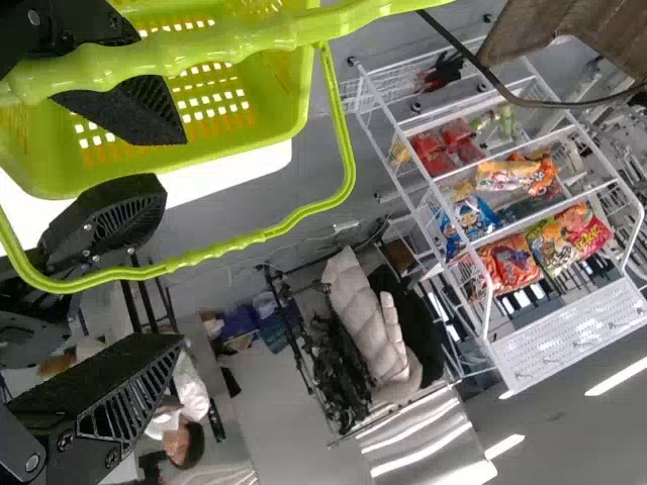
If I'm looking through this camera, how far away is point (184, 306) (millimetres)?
It's about 3523 millimetres away.
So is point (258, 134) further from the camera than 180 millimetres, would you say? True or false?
True
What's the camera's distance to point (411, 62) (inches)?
69.7 inches.
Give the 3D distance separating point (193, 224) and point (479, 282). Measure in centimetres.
About 169.3 centimetres.
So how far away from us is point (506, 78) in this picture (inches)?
It's about 90.9 inches away.
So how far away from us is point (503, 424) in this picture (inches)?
226.2 inches from the camera.
